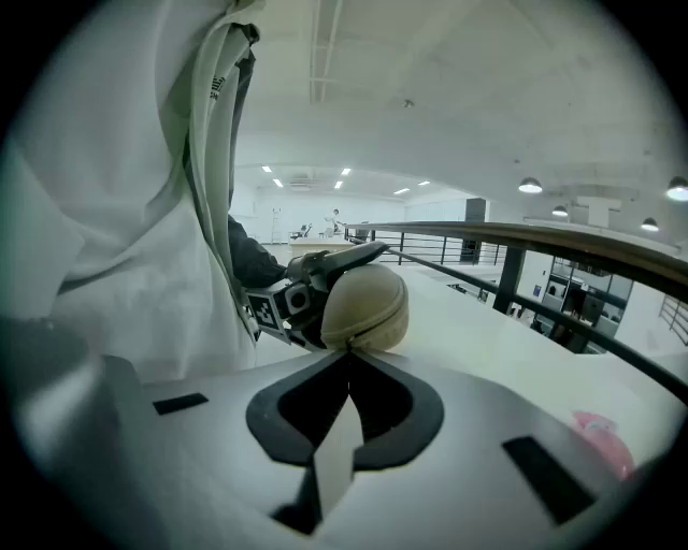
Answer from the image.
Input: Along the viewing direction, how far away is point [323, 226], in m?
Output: 5.247 m.
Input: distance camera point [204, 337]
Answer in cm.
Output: 11.5 cm.
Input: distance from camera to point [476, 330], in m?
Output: 0.308 m.
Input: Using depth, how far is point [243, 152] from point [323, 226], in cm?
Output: 331.8 cm.
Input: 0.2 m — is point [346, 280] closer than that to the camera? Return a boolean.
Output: True
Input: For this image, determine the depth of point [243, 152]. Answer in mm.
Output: 2127 mm.
